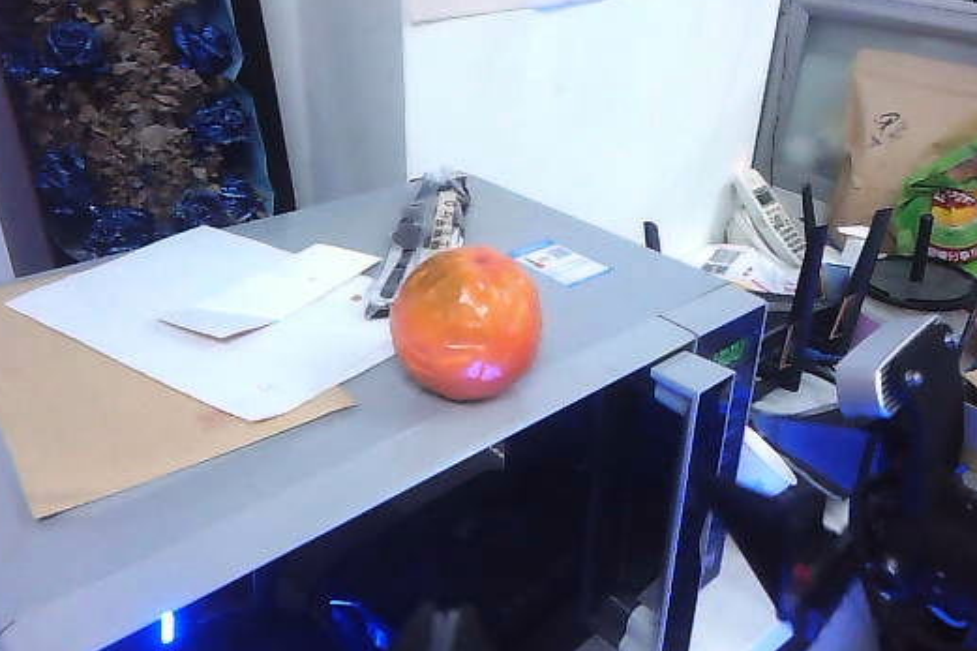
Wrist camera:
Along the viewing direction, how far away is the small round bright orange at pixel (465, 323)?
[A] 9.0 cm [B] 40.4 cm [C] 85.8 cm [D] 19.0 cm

B

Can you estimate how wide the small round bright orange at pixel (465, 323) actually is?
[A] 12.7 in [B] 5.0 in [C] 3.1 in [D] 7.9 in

C

